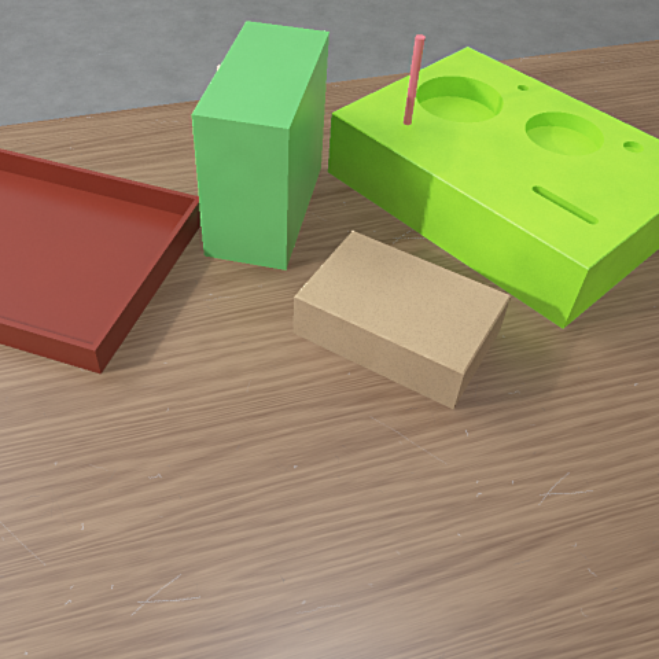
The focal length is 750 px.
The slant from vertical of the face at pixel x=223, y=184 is 0°.
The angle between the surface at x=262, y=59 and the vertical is 90°.
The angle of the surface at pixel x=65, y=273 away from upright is 90°.
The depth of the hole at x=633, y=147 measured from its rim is 0.003 m.
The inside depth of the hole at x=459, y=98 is 0.013 m.
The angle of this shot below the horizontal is 48°.
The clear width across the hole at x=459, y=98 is 0.049 m.
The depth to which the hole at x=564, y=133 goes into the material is 0.009 m.
